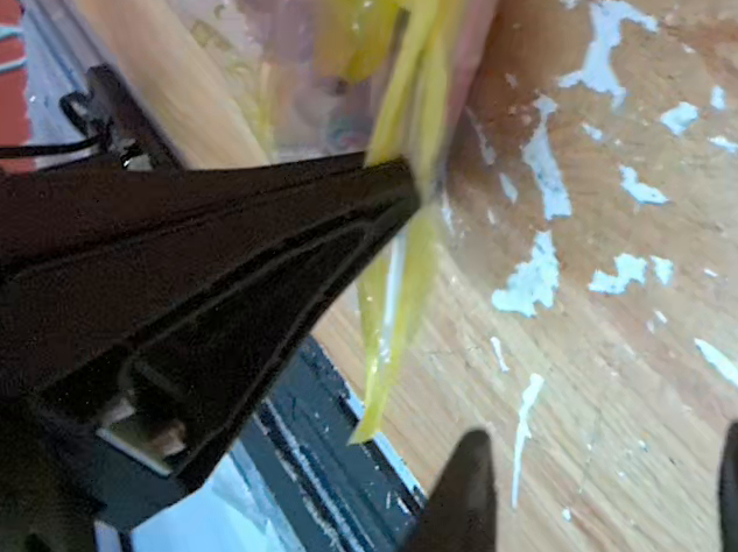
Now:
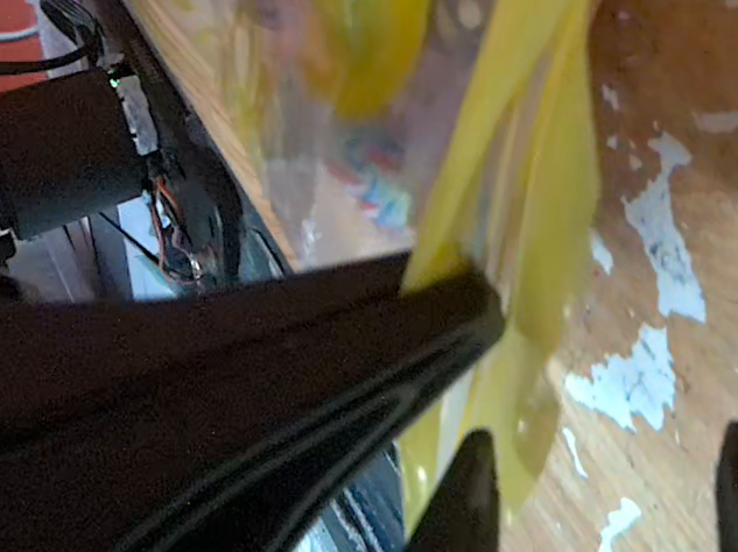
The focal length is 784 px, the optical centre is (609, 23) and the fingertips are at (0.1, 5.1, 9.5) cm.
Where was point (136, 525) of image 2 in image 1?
[244, 257]
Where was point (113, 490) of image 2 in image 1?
[232, 241]
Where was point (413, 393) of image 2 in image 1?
[372, 232]
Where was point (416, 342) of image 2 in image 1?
[373, 191]
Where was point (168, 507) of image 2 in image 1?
[260, 251]
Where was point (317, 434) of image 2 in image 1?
[323, 238]
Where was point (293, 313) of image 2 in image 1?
[308, 174]
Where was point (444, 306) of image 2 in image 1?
[387, 174]
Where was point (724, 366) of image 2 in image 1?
[583, 241]
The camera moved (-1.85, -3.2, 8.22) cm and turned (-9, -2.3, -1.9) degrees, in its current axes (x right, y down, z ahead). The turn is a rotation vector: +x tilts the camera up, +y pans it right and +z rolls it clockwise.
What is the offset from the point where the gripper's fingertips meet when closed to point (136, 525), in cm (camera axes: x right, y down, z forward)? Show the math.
Match in image 1: (244, 257)
Lens distortion: small
Without the rotation = (244, 257) rotated by (9, 2.3, 1.9) degrees = (287, 114)
Shift in y = 114 − 525 = -411 px
Pixels from centre = 114 − 23 = 91 px
Depth = (focal length × move down − pixels from centre × move ahead) / shift = (784 × (-3.2) − 91 × 8.22) / (-411) = (-2508.8 − 748.02) / (-411) = -3256.82 / (-411) = 7.9 cm
Right of the camera ≈ -4.8 cm
Down from the camera ≈ 4.8 cm
From the fingertips = (right, down, depth) − fingertips = (-4.8, 4.8, 7.9) − (0.1, 5.1, 9.5) = (-4.9, -0.3, -1.6) cm
Between the fingers? maybe
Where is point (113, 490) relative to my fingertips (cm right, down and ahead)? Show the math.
Match in image 1: (232, 241)
Lens distortion: small
Without the rotation = (232, 241) rotated by (9, 2.3, 1.9) degrees = (276, 99)
Shift in y = 99 − 490 = -391 px
Pixels from centre = 99 − 23 = 76 px
Depth = (focal length × move down − pixels from centre × move ahead) / shift = (784 × (-3.2) − 76 × 8.22) / (-391) = (-2508.8 − 624.72) / (-391) = -3133.52 / (-391) = 8.0 cm
Right of the camera ≈ -5.1 cm
Down from the camera ≈ 4.5 cm
From the fingertips = (right, down, depth) − fingertips = (-5.1, 4.5, 8.0) − (0.1, 5.1, 9.5) = (-5.2, -0.6, -1.5) cm
Between the fingers? no
